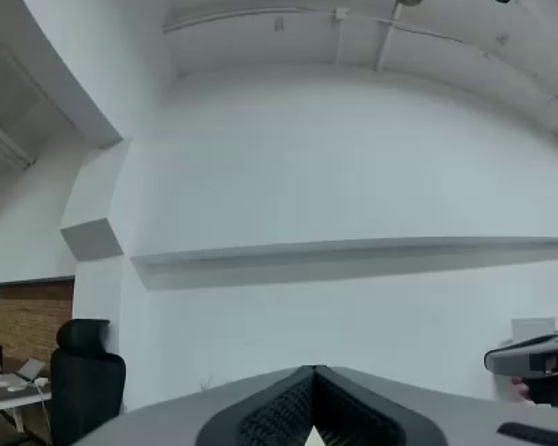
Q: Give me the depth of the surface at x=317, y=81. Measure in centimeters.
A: 138.8 cm
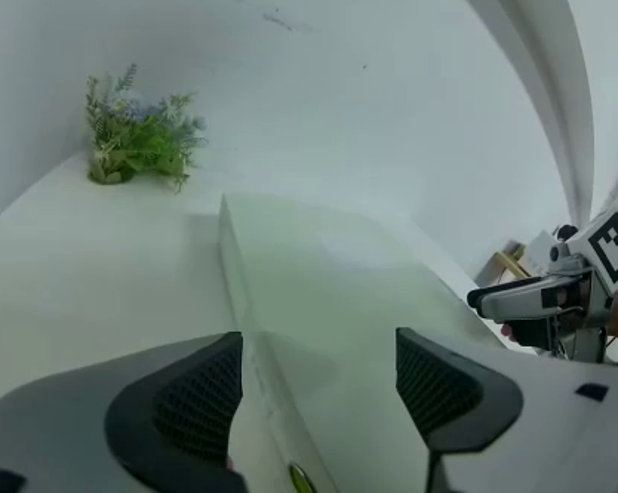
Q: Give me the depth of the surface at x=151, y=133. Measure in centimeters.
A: 23.8 cm
